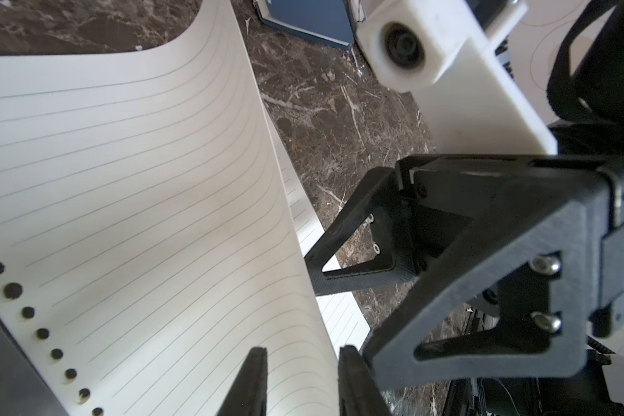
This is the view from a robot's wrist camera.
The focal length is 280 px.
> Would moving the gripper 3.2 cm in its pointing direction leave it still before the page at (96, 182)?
Yes
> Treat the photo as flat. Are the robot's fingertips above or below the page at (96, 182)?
Below
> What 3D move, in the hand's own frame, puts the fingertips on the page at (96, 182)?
10.1 cm to the left, 3.5 cm up, 6.4 cm forward
